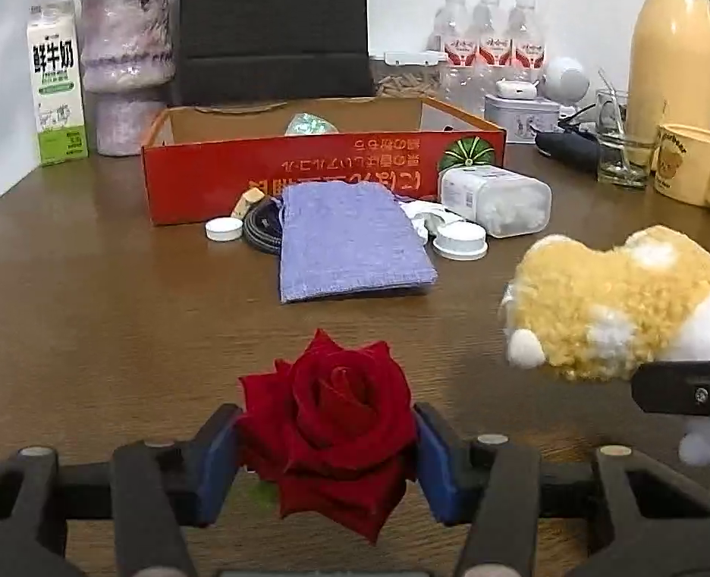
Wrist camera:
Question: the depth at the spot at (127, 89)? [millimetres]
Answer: 679mm.

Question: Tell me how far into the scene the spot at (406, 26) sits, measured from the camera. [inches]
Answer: 32.3in.

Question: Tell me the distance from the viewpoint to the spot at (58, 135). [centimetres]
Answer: 70.7cm.

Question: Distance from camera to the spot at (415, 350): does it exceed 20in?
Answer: No.

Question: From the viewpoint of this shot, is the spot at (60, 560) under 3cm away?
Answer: No.

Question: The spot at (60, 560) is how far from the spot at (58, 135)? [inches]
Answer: 31.3in.

